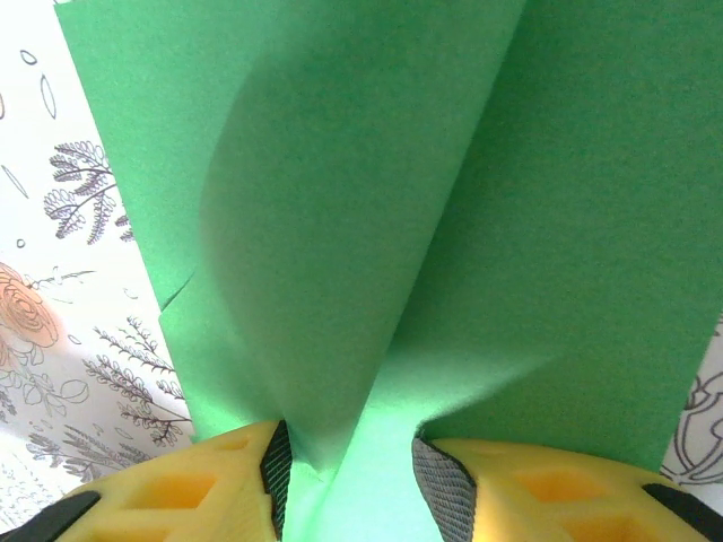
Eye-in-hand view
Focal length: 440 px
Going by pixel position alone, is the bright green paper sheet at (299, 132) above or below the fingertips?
above
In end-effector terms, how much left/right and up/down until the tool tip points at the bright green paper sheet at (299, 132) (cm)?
left 1.1, then up 6.2
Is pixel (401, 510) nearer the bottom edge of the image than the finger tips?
yes
